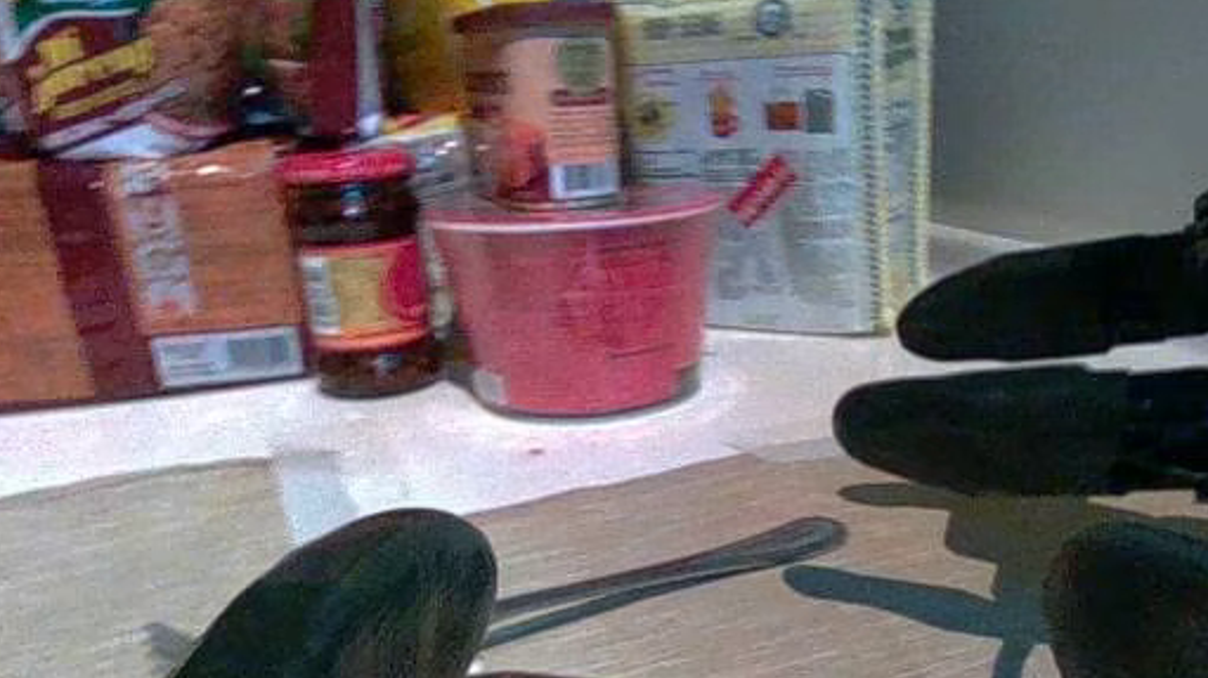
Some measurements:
To grasp the jar at (353, 204), the gripper must open about 5.2 centimetres.
In the real world, the longest dimension of the jar at (353, 204) is about 10.4 centimetres.
